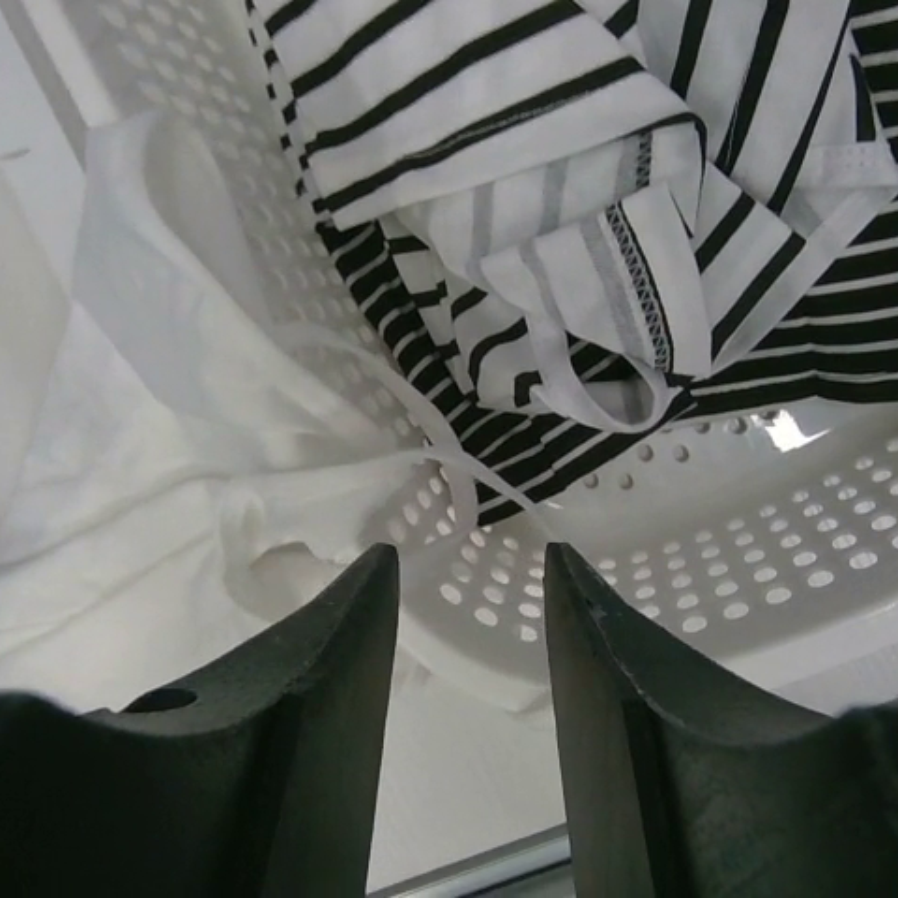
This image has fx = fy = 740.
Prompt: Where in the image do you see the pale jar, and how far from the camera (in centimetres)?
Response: I'd need a view that shows the pale jar, and this one doesn't.

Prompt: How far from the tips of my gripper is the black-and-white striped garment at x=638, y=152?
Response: 11.0 cm

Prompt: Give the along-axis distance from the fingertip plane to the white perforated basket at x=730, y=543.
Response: 4.4 cm

